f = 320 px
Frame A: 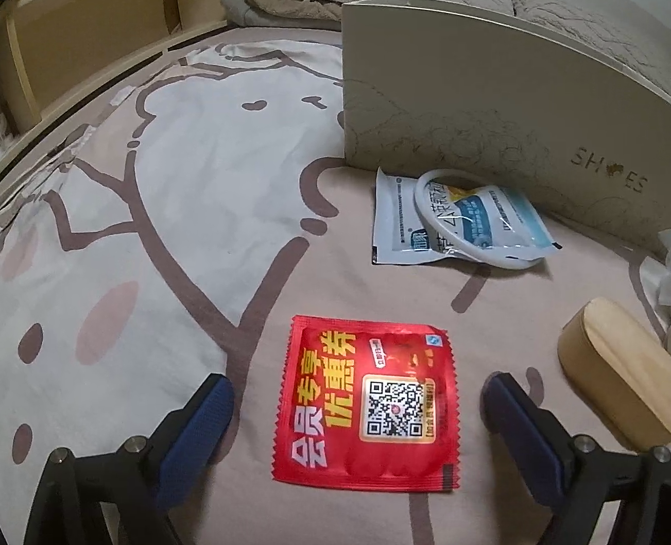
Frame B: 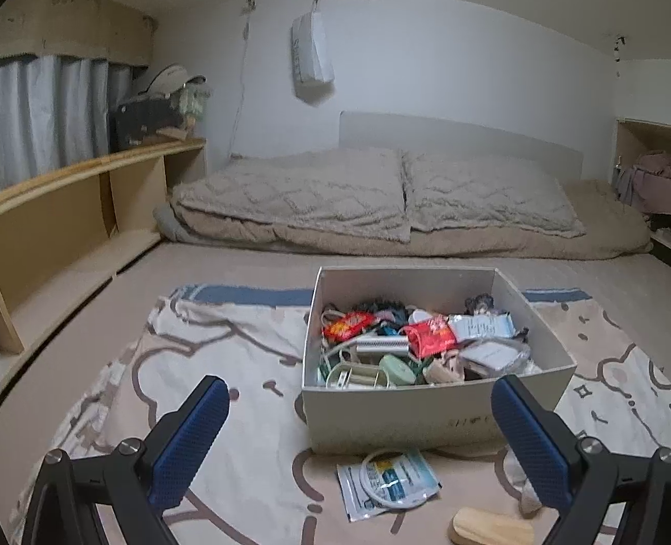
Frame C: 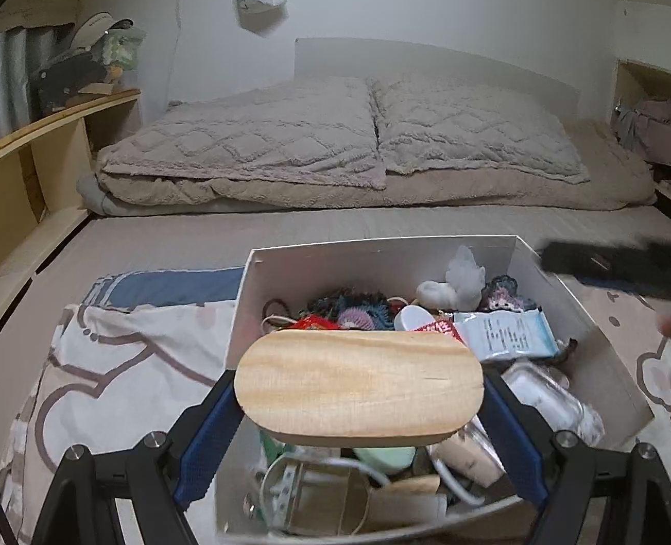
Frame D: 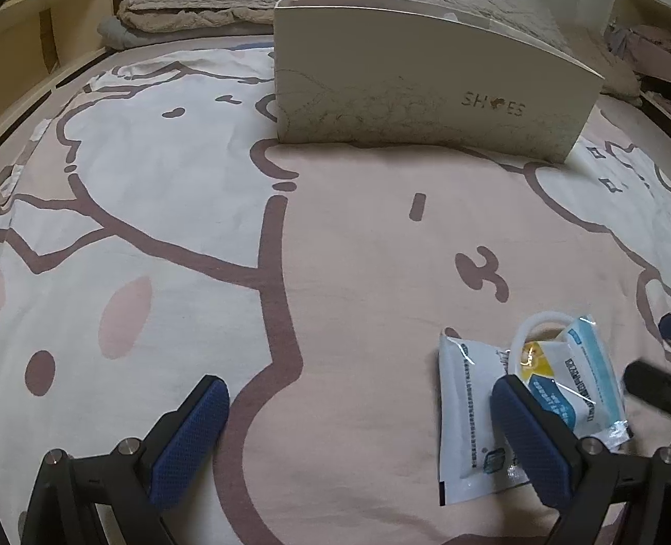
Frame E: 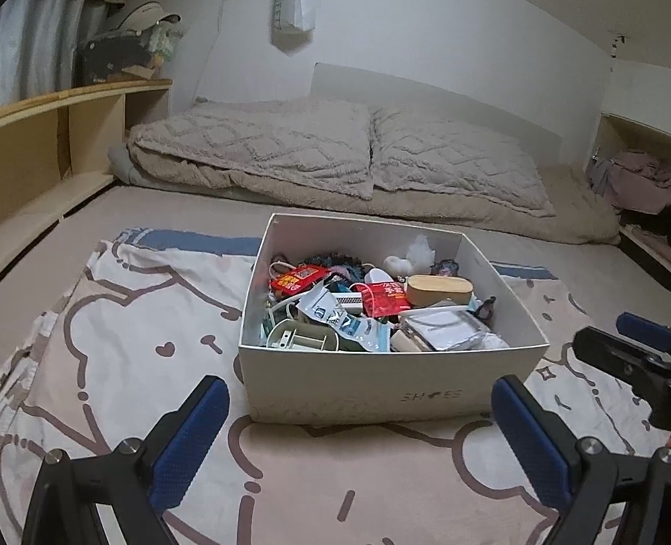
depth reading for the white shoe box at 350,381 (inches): 10.2
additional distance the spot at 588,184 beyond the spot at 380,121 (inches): 6.0
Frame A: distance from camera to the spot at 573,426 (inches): 3.5
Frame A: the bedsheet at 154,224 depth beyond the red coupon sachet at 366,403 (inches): 2.6
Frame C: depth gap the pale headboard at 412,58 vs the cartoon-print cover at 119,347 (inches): 20.9
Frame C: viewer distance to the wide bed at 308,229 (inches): 24.1
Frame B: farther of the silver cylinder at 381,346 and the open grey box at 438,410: silver cylinder
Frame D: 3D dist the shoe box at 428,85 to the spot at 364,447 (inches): 9.5
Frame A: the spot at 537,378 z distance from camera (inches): 4.2
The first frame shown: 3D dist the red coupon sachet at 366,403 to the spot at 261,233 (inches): 3.9
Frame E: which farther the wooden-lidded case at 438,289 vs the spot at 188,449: wooden-lidded case at 438,289
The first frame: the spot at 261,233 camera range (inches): 6.3
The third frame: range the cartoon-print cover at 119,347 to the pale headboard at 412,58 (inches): 43.0
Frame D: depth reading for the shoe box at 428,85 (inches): 8.1
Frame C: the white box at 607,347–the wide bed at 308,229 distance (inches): 20.8
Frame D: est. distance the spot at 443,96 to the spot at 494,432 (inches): 9.2
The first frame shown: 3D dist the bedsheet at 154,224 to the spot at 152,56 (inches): 25.8
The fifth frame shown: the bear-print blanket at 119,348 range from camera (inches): 12.3
